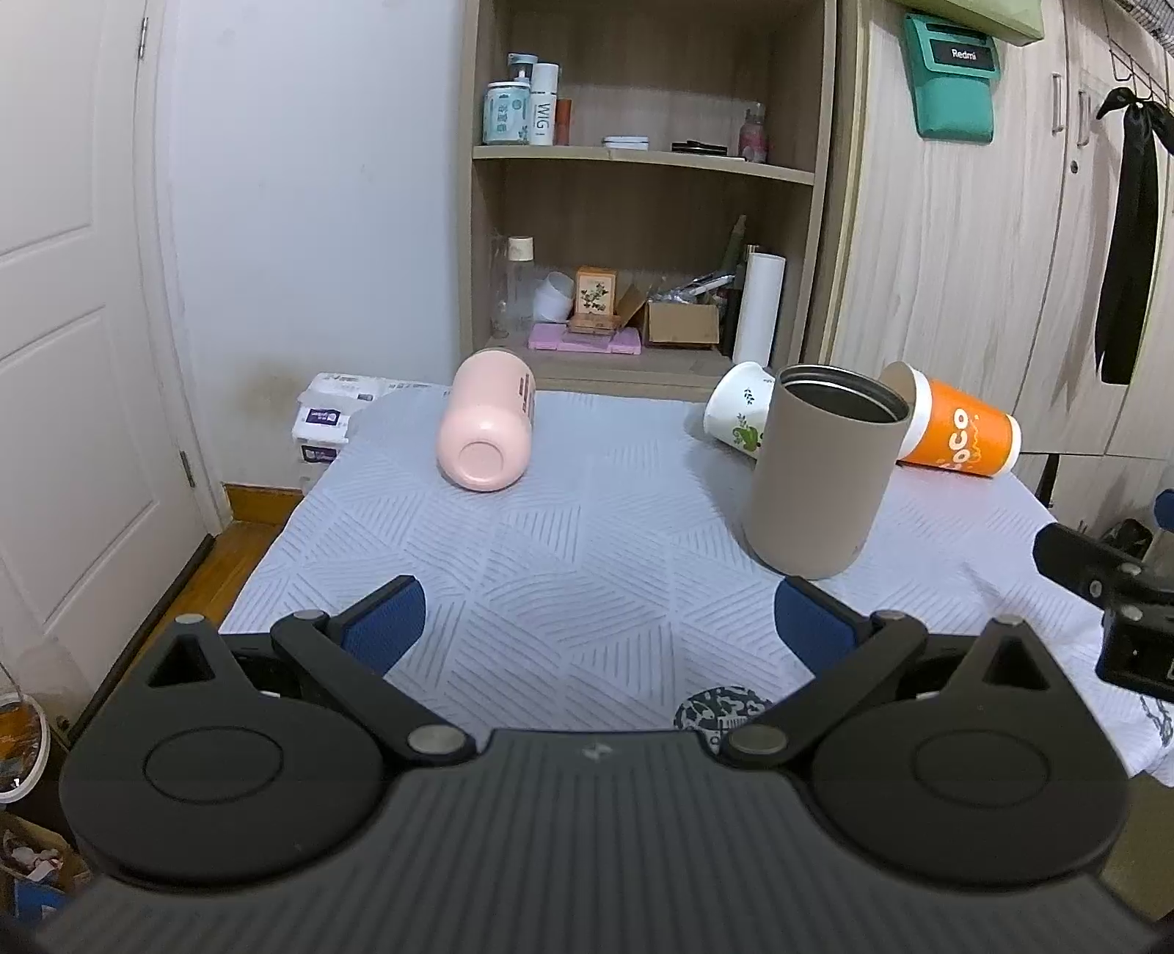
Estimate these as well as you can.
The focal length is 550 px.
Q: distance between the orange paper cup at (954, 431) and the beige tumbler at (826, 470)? around 0.211 m
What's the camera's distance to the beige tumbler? around 0.250 m
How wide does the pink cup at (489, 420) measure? around 0.056 m
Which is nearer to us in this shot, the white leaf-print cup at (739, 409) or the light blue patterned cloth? the light blue patterned cloth
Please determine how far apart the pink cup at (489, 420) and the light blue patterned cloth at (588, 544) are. around 0.092 m
